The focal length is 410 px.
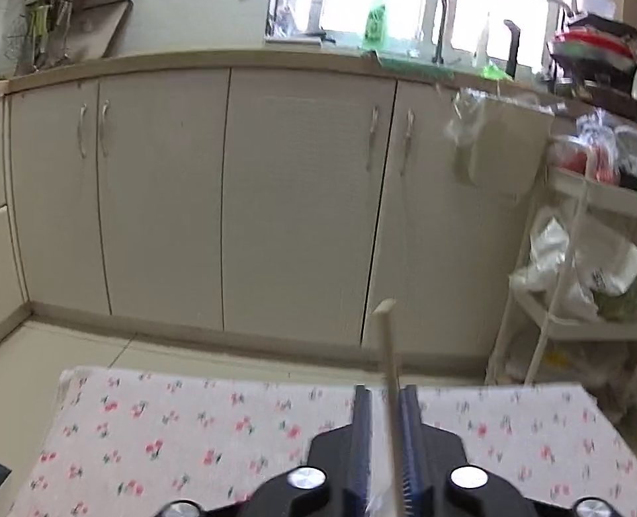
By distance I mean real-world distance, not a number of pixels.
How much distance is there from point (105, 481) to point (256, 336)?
85.9 centimetres

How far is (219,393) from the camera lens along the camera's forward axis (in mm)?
339

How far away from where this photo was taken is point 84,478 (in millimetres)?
228

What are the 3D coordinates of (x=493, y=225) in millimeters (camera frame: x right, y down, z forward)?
(399, -82, 876)

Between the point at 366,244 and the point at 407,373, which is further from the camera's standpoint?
the point at 407,373

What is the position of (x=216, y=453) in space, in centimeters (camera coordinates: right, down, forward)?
(-8.1, 14.3, 27.5)

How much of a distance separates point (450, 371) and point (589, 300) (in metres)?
0.473

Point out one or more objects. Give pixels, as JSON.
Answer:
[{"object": "pale wooden chopstick", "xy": [397, 447]}]

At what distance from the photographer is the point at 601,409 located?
0.788 meters

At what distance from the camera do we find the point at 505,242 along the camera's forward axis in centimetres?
88.3

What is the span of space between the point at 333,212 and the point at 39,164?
0.870 metres

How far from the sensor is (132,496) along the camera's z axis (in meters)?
0.225

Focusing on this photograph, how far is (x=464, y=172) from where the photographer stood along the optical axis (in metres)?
0.826

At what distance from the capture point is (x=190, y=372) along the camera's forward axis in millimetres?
1019

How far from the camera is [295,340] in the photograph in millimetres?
1080

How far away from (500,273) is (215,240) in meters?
0.698

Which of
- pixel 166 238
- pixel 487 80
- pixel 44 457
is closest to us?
pixel 44 457

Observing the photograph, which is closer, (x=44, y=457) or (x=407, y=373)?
(x=44, y=457)
